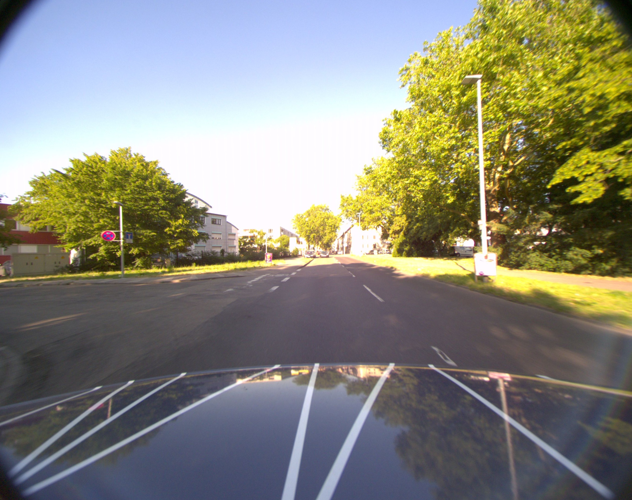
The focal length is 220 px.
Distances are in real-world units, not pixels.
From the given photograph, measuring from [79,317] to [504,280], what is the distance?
1509cm

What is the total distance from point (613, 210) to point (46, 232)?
175ft

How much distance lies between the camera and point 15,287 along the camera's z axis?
460 inches

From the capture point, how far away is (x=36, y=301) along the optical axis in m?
8.70

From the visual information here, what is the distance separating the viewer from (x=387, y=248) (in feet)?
232

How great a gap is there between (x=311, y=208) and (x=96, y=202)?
2198 inches

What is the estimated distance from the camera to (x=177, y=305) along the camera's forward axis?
24.1 ft

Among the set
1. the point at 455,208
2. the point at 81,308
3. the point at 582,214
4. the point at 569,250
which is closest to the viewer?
the point at 81,308

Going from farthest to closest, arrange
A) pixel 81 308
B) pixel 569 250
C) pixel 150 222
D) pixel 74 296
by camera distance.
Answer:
pixel 150 222, pixel 569 250, pixel 74 296, pixel 81 308

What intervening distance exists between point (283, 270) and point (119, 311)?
11599 millimetres

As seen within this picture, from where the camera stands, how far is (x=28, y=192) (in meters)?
24.2

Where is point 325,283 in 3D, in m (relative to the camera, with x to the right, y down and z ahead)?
(0.40, 1.52, 10.99)

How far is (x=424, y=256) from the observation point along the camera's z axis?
1381 inches

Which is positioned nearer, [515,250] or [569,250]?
[569,250]

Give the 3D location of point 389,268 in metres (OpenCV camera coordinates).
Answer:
(6.16, 1.36, 18.97)

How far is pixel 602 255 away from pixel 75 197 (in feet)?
98.6

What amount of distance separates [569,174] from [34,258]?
33.4 metres

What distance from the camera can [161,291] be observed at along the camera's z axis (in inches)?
393

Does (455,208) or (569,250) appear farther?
(455,208)

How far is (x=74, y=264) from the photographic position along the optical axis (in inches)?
820

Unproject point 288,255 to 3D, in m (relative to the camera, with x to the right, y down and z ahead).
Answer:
(-5.75, 0.69, 44.33)

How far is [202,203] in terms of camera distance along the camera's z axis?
6046 centimetres

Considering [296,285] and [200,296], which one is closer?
[200,296]
